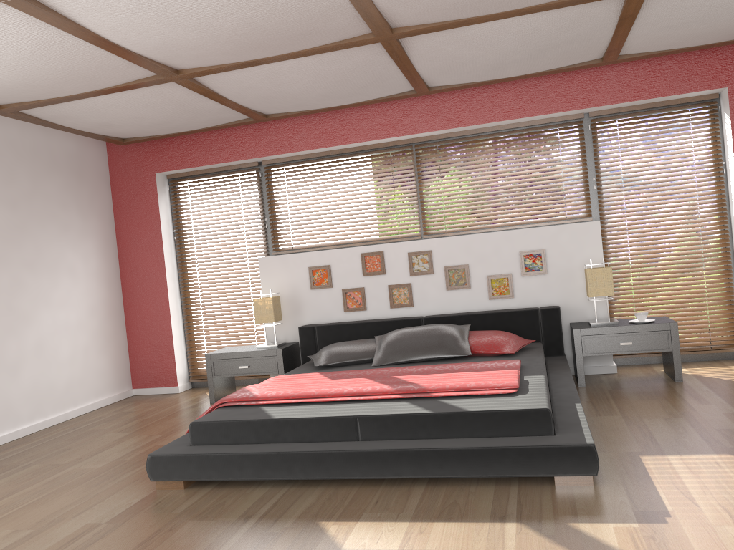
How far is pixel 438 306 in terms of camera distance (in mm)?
5304

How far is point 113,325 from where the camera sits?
5997mm

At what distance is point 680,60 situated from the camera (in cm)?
486

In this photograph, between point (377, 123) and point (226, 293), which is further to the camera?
point (226, 293)

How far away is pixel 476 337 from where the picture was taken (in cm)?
462

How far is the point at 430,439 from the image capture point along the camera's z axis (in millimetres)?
3019

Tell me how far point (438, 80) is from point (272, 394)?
2.68 metres

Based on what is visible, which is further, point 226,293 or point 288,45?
point 226,293

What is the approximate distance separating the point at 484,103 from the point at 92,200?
11.9ft

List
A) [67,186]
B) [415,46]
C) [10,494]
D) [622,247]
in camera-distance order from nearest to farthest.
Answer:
[10,494] < [415,46] < [622,247] < [67,186]

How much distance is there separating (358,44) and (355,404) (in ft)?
6.95

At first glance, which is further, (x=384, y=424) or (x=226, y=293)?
(x=226, y=293)

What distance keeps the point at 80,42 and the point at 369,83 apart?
1.96 m

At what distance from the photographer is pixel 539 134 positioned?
17.6 ft

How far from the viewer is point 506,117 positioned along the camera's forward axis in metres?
5.20

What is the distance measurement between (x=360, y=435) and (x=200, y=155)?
3.70m

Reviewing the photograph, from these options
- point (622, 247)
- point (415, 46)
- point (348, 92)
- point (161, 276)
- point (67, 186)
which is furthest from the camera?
point (161, 276)

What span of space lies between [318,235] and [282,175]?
25.7 inches

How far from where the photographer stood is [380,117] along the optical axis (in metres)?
5.46

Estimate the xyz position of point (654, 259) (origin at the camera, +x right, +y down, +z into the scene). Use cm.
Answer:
(233, -12, 514)

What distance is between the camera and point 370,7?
10.8 feet

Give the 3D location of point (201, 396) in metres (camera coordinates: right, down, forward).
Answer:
(-1.50, 1.10, 5.76)

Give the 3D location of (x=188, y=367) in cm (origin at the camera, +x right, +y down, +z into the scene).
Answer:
(-176, 91, 626)
